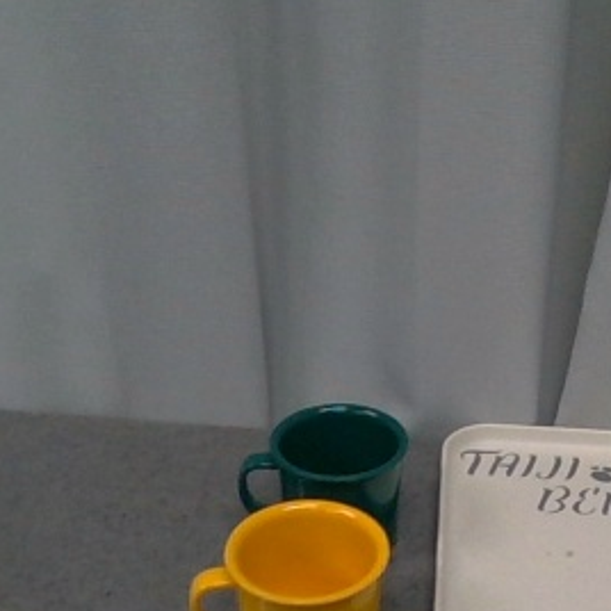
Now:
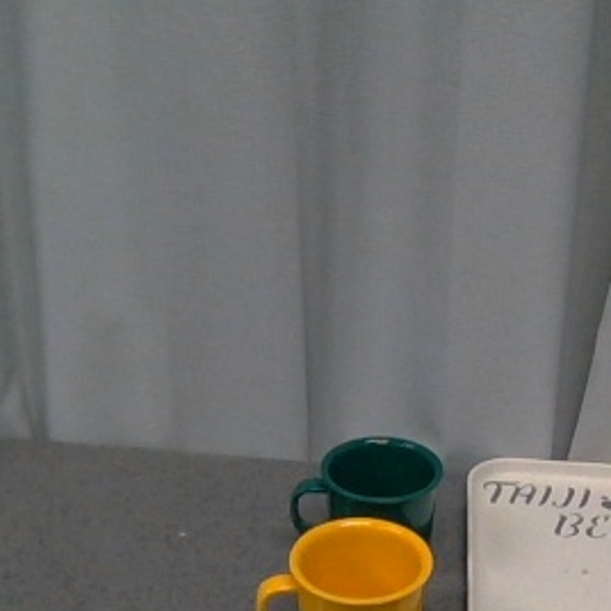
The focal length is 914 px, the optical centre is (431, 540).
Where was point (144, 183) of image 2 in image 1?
[69, 116]
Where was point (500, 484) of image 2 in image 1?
[479, 453]
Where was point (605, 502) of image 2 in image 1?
[595, 473]
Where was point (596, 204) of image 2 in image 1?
[583, 135]
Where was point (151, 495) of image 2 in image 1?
[93, 470]
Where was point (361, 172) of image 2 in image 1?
[315, 100]
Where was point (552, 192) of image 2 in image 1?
[533, 122]
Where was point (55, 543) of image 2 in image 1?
out of view
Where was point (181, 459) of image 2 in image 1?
[129, 428]
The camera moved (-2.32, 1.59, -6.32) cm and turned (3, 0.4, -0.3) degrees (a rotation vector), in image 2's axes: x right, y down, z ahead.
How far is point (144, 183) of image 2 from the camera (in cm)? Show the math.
In image 1: (69, 116)
Lens distortion: small
Corrected for the turn = (69, 116) rotated by (-3, -0.4, 0.3) degrees = (72, 170)
Parallax in x = 72 - 144 = -72 px
Pixels from centre = 72 - 431 = -359 px
Depth = (focal length · move right - pixels from centre · move ahead) / parallax = (914 · (-2.32) - (-359) · (-6.32)) / (-72) = (-2120.48 - 2268.88) / (-72) = -4389.36 / (-72) = 61.0 cm
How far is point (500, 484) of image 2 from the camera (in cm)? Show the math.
In image 1: (479, 453)
Lens distortion: small
Corrected for the turn = (479, 453) rotated by (-3, -0.4, 0.3) degrees = (473, 501)
Parallax in x = 473 - 500 = -27 px
Pixels from centre = 473 - 431 = 42 px
Depth = (focal length · move right - pixels from centre · move ahead) / parallax = (914 · (-2.32) - 42 · (-6.32)) / (-27) = (-2120.48 - (-265.44)) / (-27) = -1855.04 / (-27) = 68.7 cm
